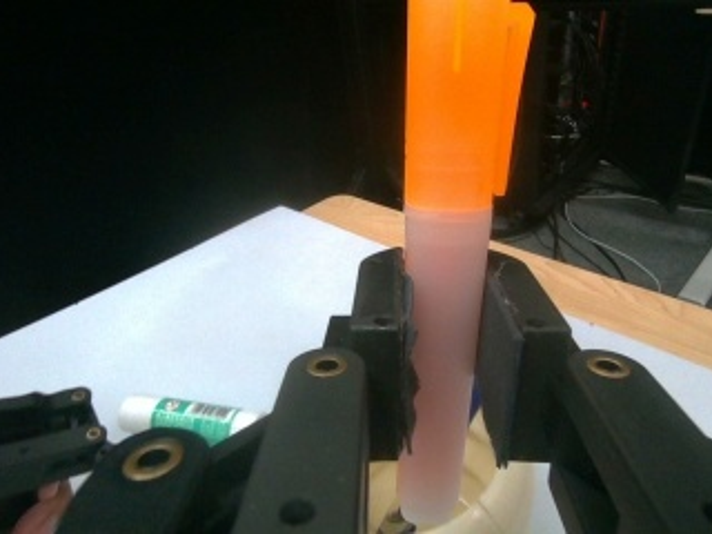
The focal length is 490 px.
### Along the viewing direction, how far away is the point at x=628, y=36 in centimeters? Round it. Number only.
160

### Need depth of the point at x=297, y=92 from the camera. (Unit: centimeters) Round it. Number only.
133

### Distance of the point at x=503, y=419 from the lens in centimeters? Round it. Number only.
8

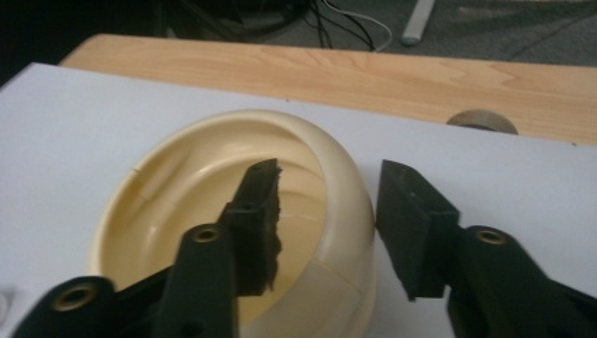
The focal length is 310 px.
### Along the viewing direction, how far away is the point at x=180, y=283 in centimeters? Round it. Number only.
5

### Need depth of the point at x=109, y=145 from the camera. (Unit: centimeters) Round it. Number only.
29

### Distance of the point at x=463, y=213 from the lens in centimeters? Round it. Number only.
18

